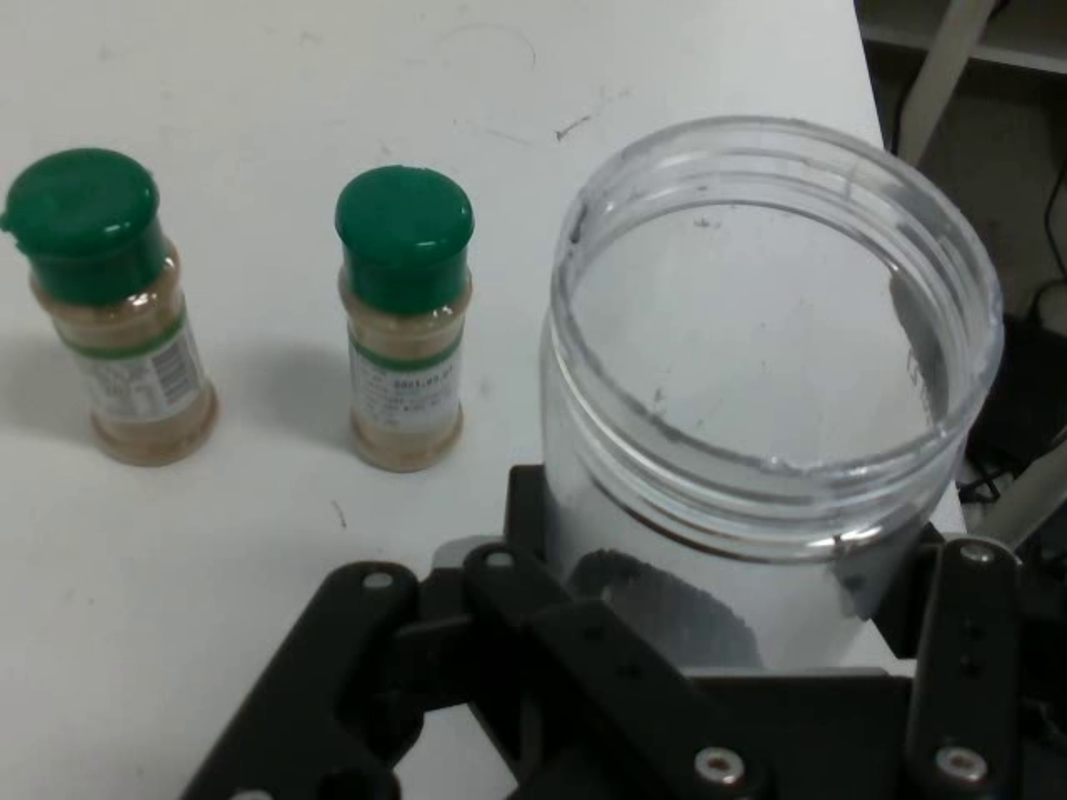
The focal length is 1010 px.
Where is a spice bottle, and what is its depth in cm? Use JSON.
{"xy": [79, 215], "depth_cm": 25.0}
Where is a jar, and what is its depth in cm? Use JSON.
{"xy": [736, 487], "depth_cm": 13.6}
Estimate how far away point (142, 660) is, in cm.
28.8
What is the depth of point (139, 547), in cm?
30.8
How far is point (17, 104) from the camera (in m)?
0.417
